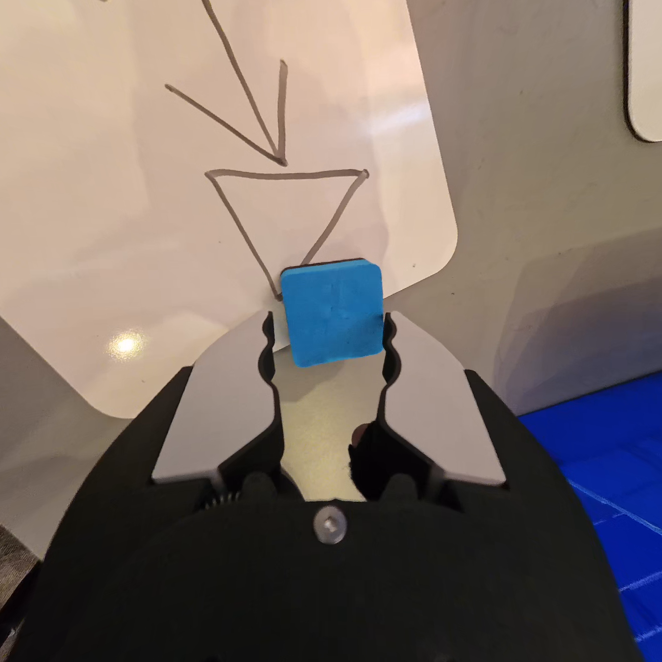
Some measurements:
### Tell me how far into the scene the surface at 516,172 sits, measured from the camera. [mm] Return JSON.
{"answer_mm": 159}

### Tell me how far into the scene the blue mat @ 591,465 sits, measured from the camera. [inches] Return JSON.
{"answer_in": 6.6}

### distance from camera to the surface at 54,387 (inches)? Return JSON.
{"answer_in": 5.8}

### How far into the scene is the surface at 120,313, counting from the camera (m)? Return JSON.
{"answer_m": 0.142}

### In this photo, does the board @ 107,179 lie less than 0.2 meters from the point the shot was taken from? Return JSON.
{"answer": true}

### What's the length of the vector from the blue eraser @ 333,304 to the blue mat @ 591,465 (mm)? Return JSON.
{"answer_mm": 186}

